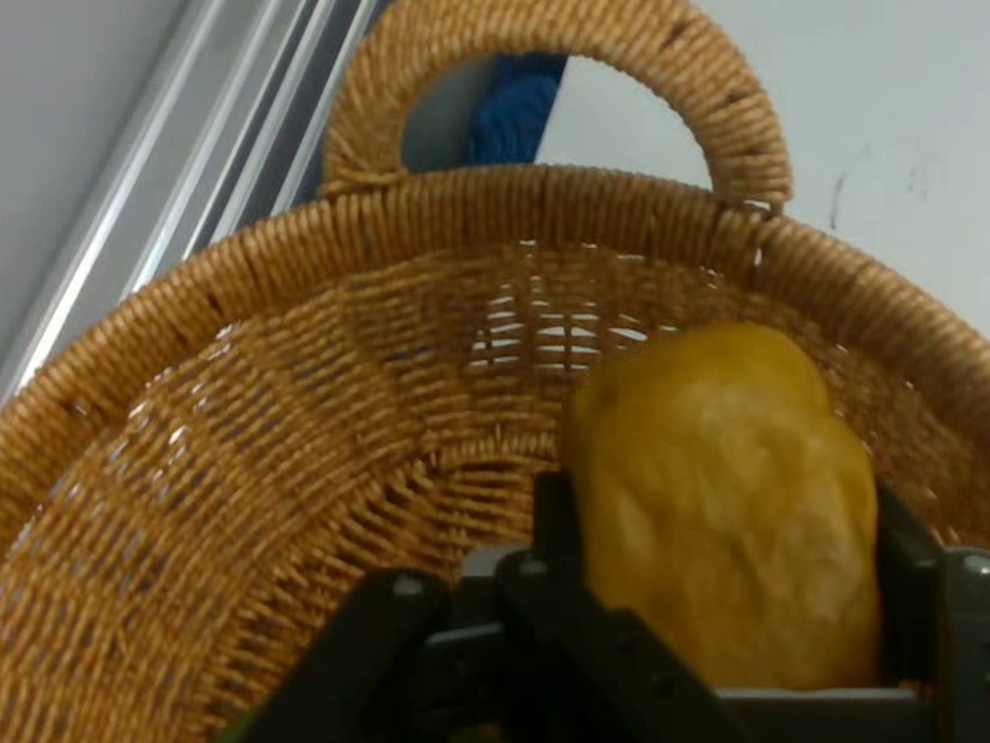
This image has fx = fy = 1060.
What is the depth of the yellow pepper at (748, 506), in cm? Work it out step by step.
True span ≈ 4.2 cm
Endpoints: (579, 512), (876, 503)
Span in the image = √((876 - 579)² + (512 - 503)²) = 297 px
Distance = focal length × true span / span in the image = 1060 × 4.2 / 297 = 15.0 cm
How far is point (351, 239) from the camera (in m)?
0.261
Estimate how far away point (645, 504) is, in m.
0.150
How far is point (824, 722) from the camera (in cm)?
10.9
